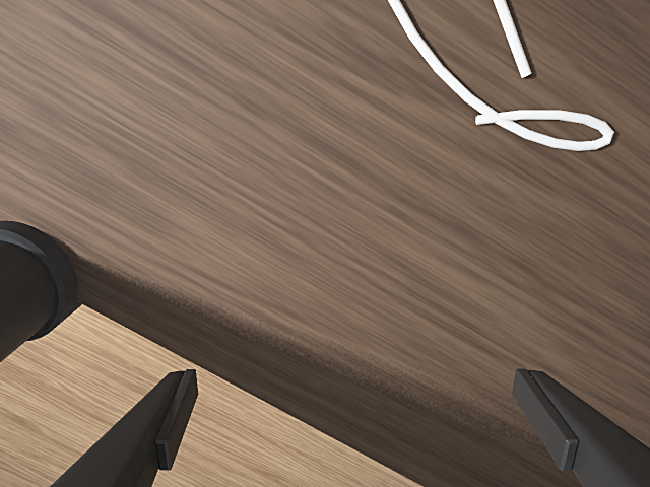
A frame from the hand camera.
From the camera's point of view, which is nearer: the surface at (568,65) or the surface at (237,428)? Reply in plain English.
The surface at (568,65) is nearer.
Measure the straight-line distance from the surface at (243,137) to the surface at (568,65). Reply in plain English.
I'd say 202 mm.
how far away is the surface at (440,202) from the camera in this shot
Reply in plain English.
Around 307 mm.
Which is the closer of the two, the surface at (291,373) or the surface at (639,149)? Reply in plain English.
The nearer one is the surface at (639,149).
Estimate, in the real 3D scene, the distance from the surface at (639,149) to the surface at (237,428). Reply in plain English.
About 1189 mm apart.
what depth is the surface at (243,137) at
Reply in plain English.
297 mm from the camera.
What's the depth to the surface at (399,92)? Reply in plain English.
That's 285 mm.
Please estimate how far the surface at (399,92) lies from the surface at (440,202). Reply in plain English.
Looks like 76 mm.
